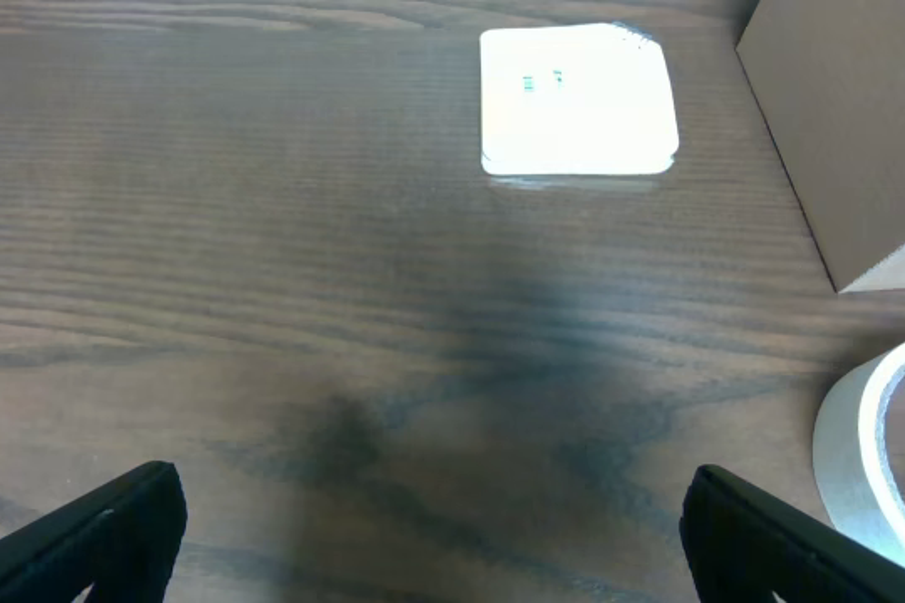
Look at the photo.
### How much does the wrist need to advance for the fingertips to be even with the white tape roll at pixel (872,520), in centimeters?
3.7 cm

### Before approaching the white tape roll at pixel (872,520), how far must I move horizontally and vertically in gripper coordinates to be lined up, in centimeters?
right by 12.4 cm, down by 4.7 cm

